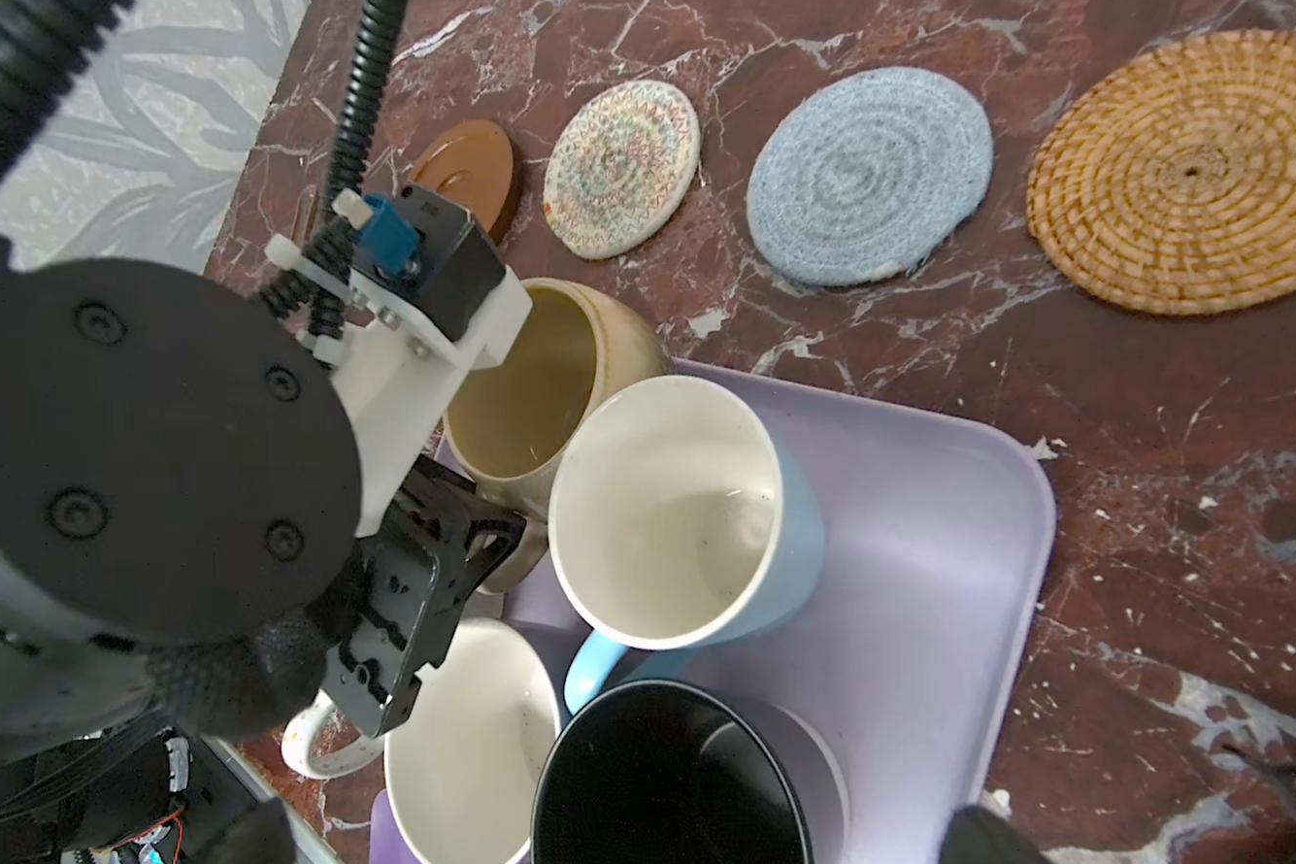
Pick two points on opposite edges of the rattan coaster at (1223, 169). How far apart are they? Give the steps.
Physical span: about 10.5 cm
Edge pixels: (1174, 44), (1262, 301)
Span in the image = sqrt((1262 - 1174)^2 + (301 - 44)^2) = 272 px
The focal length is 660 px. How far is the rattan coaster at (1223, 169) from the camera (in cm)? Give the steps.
Distance from the camera = focal length * physical span / span in the image = 660 * 10.5 / 272 = 25.5 cm
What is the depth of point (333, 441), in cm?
11.9
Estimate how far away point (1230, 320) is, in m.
0.234
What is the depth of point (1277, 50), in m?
0.242
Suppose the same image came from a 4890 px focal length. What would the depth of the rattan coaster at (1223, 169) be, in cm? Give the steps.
Distance from the camera = focal length * physical span / span in the image = 4890 * 10.5 / 272 = 188.8 cm
